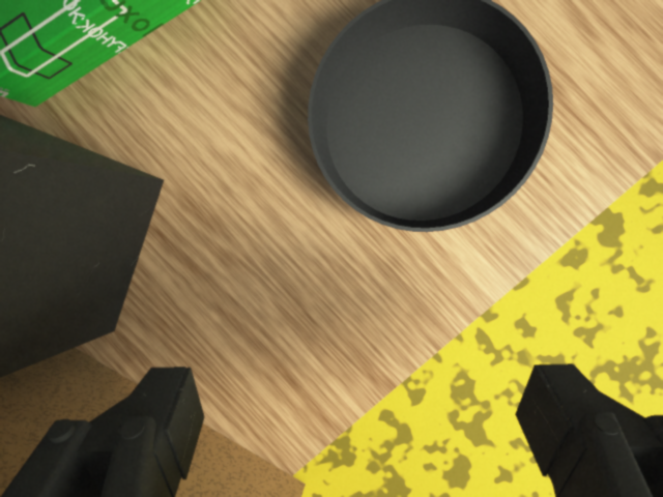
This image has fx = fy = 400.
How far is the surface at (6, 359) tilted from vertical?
~0°

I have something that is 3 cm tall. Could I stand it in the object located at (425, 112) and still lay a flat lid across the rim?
nope

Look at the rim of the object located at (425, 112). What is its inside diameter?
~8 cm

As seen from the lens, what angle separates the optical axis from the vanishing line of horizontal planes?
~81°

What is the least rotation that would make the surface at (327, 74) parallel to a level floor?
~83°

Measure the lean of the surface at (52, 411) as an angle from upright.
~0°

